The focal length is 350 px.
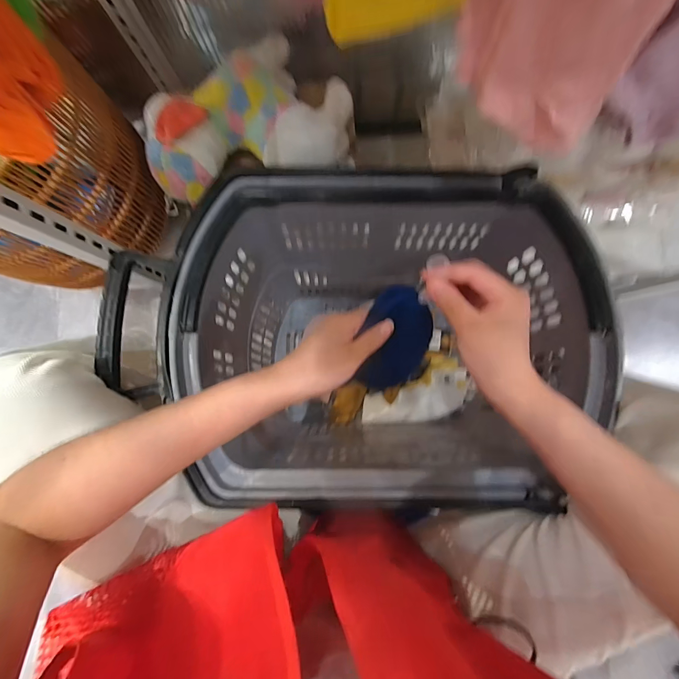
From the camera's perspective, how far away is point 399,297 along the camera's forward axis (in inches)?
12.10

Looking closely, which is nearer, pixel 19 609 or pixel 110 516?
pixel 19 609

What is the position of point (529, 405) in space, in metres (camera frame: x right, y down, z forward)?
(0.145, 0.050, 0.265)

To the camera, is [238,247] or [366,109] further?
[366,109]

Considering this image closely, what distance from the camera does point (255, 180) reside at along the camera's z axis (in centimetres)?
40.4

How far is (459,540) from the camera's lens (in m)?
0.38

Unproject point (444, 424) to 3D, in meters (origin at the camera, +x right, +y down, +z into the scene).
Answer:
(0.203, 0.164, 0.669)

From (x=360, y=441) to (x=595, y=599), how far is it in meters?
0.40

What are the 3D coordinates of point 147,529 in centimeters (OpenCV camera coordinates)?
(-17.1, 17.0, 31.0)

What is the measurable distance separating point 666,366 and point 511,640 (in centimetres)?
76.8

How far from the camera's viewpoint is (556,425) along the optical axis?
0.26m

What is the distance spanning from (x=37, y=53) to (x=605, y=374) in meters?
0.55

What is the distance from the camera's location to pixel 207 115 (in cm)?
45.5

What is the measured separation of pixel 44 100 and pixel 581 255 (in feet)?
1.64

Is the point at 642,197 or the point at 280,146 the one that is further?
the point at 642,197

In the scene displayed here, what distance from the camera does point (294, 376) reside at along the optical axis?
0.28 metres

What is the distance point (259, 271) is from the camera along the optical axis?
52.9cm

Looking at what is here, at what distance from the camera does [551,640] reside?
0.30 metres

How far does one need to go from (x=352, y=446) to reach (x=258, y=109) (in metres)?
0.54

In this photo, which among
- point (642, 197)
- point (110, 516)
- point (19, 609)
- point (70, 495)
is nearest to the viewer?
point (19, 609)

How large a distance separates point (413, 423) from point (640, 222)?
53.3 centimetres

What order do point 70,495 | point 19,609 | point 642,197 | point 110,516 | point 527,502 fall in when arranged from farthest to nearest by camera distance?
point 642,197 > point 527,502 > point 110,516 > point 70,495 > point 19,609

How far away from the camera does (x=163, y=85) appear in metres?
0.53
